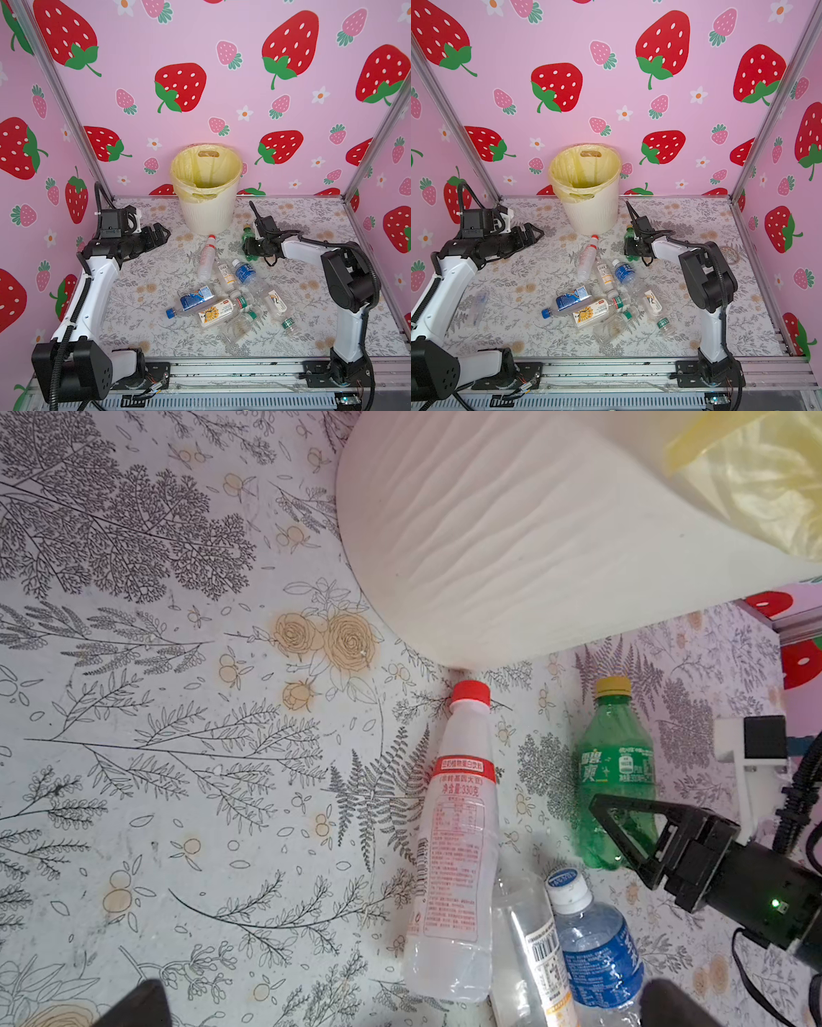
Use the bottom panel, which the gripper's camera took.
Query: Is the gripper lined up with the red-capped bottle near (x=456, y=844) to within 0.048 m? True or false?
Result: False.
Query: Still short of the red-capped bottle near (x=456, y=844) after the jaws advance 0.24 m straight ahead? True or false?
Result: False.
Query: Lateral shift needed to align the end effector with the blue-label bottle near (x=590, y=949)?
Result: 0.139 m to the right.
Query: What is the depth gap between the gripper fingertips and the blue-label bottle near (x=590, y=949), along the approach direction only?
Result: 0.193 m.
